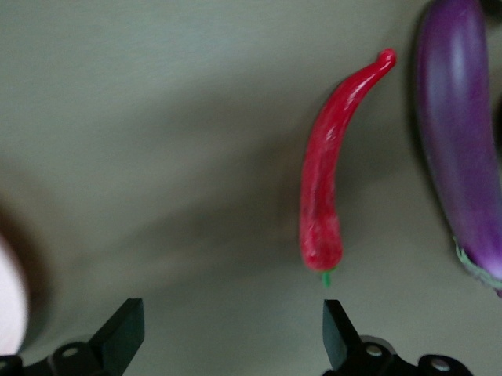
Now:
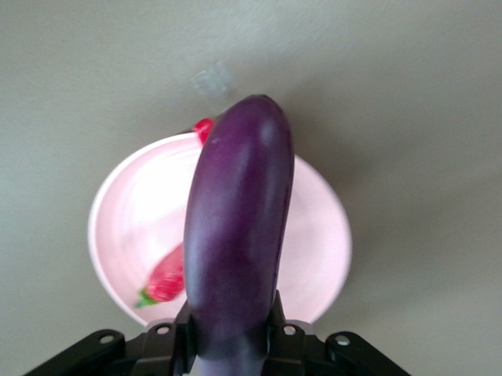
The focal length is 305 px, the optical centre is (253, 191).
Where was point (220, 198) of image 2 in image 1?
moved
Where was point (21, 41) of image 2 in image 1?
out of view
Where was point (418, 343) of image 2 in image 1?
out of view
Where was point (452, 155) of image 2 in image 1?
[149, 194]
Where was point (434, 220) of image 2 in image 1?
[152, 260]
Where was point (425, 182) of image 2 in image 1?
[129, 220]
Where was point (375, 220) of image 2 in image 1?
[87, 259]
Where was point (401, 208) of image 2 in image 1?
[112, 247]
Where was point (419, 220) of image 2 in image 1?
[136, 260]
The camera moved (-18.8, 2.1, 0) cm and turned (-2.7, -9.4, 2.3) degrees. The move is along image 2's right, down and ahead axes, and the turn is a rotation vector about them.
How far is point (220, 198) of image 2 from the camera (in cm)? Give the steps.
In image 1: it moved, so can't triangulate
Depth by eye ≈ 10.7 cm
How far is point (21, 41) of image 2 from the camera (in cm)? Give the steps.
In image 1: out of view, so can't triangulate
Depth by eye ≈ 20.3 cm
